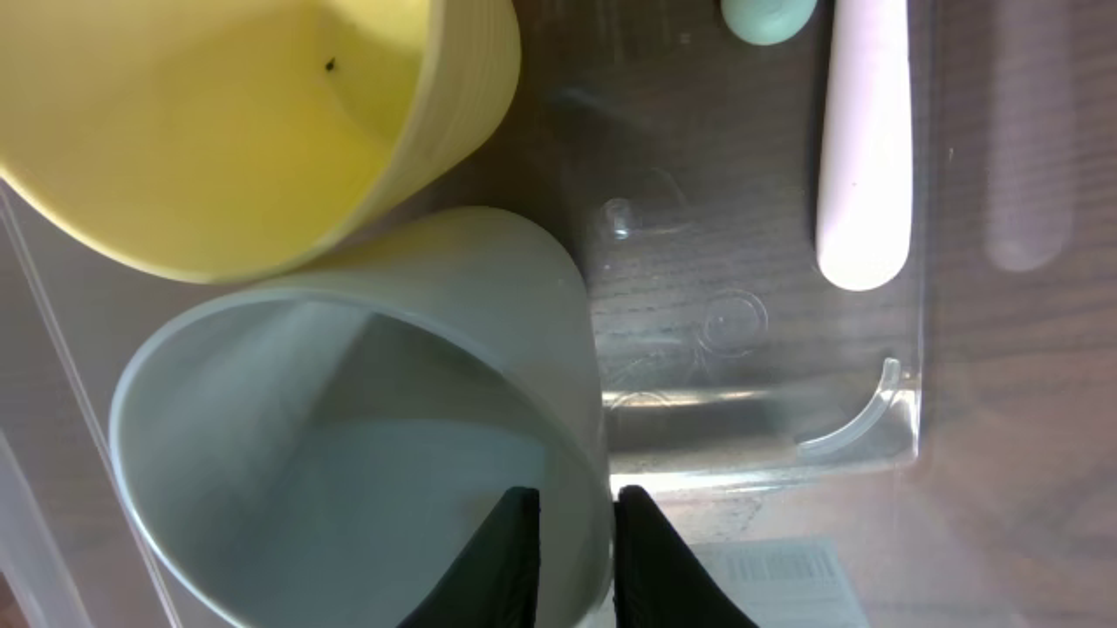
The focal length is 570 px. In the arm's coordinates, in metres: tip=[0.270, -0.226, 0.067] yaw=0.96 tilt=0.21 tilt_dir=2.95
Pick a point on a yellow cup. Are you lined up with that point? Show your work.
Yellow cup: at (161, 154)
Where the gripper would land: (582, 362)
Error right in the picture ≈ -0.069 m
Error up in the picture ≈ 0.059 m
Picture right, in the arm's axes = (cos(yaw), sin(yaw)) = (cos(0.96), sin(0.96)) = (0.574, 0.819)
Picture up, in the arm's axes = (-sin(yaw), cos(yaw)) = (-0.819, 0.574)
Move = error right × picture right + error up × picture up = -0.069 × (0.574, 0.819) + 0.059 × (-0.819, 0.574) = (-0.088, -0.023) m
Goal = tip + move = (0.270, -0.226) + (-0.088, -0.023) = (0.182, -0.249) m
Length of the move = √((-0.088)² + (-0.023)²) = 0.091 m
Lined up (within 0.02 m)? 0.091 ≥ 0.02, so no
